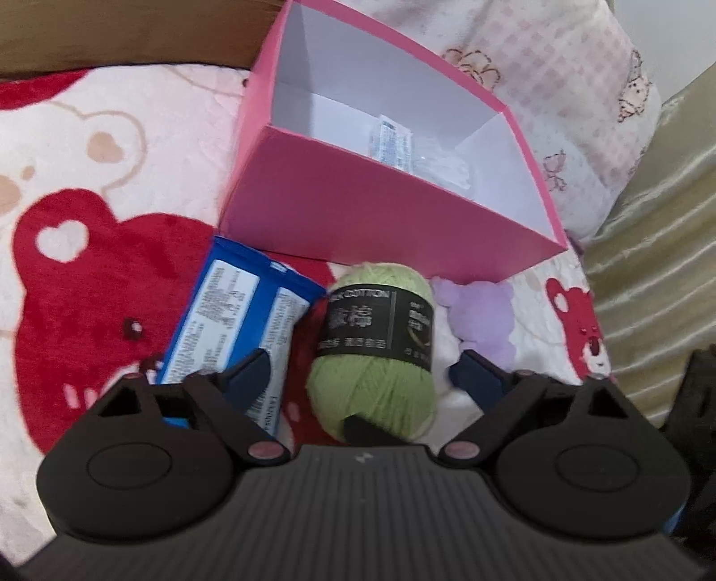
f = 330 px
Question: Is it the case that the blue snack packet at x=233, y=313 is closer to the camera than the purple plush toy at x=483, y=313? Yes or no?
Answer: Yes.

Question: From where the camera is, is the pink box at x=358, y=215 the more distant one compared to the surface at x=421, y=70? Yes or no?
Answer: No.

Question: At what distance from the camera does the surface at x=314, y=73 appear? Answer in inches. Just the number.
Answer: 11.8

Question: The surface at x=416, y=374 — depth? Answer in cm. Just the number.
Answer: 17.4

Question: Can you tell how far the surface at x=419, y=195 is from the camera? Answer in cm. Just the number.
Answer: 18.2

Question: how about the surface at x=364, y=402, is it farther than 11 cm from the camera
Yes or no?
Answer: Yes.

